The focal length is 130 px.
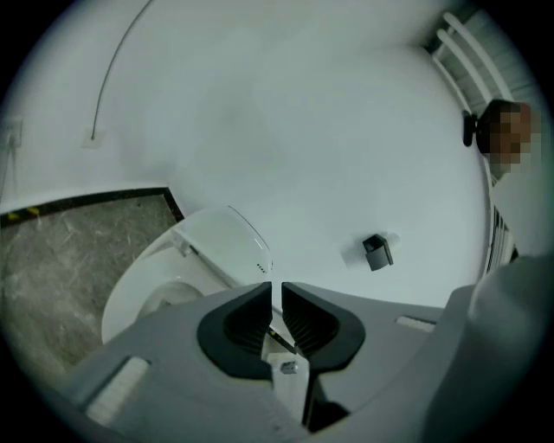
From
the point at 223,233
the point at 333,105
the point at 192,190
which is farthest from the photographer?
the point at 192,190

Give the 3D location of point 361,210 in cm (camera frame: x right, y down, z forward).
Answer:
(46.8, -4.9, 65.0)

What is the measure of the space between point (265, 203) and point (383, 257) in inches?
28.80

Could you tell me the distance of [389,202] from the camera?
60.9 centimetres

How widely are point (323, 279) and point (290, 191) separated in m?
0.591

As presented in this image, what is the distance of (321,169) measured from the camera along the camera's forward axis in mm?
645

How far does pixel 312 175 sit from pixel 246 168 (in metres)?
0.369

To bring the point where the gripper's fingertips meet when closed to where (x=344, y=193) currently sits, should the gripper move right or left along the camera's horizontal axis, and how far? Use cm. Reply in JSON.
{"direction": "right", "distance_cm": 35.8}

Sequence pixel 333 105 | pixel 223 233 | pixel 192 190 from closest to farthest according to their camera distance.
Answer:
pixel 223 233 < pixel 333 105 < pixel 192 190

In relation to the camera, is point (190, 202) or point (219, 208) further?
point (190, 202)

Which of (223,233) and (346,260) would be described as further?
(346,260)

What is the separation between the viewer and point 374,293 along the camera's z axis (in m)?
0.732

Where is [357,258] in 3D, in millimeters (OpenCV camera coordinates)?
(494, 237, 705)

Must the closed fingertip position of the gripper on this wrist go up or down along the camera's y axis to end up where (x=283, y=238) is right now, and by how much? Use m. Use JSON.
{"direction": "down", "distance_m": 0.057}

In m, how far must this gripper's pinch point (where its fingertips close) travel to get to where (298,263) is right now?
0.710

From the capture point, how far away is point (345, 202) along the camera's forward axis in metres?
0.657

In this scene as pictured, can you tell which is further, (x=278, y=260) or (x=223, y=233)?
(x=278, y=260)

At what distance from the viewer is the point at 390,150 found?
1.798 feet

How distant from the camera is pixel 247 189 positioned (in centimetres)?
73.5

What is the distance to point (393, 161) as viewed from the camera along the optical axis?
0.557 meters

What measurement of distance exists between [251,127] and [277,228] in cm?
61.1

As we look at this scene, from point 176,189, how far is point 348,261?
50.49 inches

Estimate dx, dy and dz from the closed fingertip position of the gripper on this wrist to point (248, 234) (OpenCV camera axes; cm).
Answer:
(-11.0, 0.3, 36.1)

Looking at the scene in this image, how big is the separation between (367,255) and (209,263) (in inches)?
29.46

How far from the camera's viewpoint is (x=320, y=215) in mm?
694

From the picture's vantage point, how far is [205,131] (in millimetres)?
647

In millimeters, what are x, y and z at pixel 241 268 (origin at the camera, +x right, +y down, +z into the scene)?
(-139, 197, 495)
